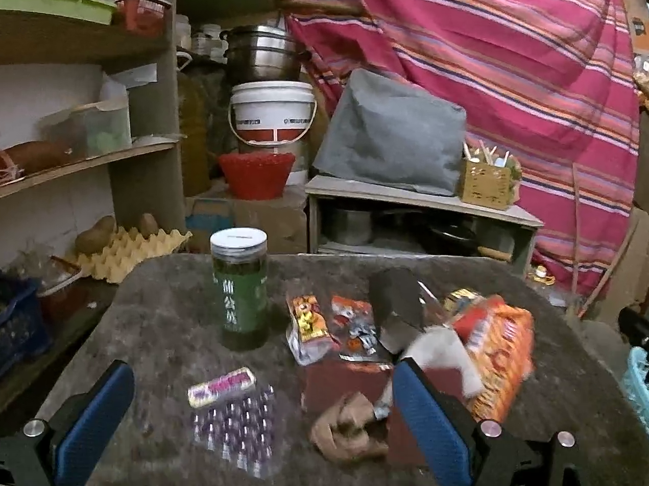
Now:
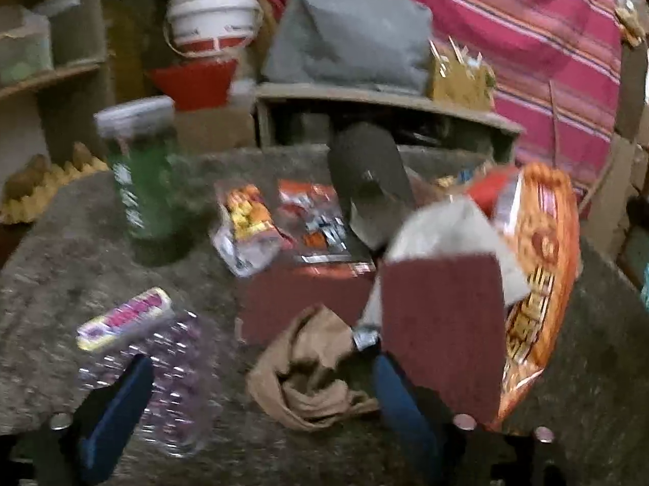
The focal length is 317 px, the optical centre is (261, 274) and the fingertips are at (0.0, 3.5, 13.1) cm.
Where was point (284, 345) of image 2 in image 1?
[334, 411]
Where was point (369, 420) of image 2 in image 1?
[378, 460]
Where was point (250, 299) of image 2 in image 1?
[309, 382]
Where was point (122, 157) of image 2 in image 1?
[228, 274]
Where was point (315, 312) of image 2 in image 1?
[353, 394]
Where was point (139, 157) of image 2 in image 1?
[240, 276]
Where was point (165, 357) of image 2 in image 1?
[254, 416]
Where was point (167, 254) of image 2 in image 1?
[247, 343]
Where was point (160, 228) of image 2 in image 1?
[248, 326]
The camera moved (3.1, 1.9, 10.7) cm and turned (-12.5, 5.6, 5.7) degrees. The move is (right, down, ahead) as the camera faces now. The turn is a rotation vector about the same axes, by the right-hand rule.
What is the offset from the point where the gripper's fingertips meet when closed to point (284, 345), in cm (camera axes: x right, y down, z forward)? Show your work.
In image 1: (334, 411)
Lens distortion: too large to triangulate
Depth by eye ≈ 13.7 cm
Right of the camera = (x − centre x) × depth / focal length = (284 − 261) × 13.7 / 317 = 1.0 cm
Down from the camera = (y − centre y) × depth / focal length = (345 − 274) × 13.7 / 317 = 3.1 cm
Offset = (right, down, depth) − fingertips = (1.0, 3.1, 13.7) − (0.0, 3.5, 13.1) = (1.0, -0.4, 0.6) cm
Would closing now pinch that exact spot? maybe
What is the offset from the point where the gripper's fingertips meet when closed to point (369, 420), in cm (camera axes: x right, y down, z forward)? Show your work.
In image 1: (378, 460)
Lens distortion: too large to triangulate
Depth by eye ≈ 14.0 cm
Right of the camera ≈ 5.4 cm
Down from the camera ≈ 7.3 cm
Offset = (right, down, depth) − fingertips = (5.4, 7.3, 14.0) − (0.0, 3.5, 13.1) = (5.4, 3.8, 0.9) cm
Would closing now pinch that exact spot? no
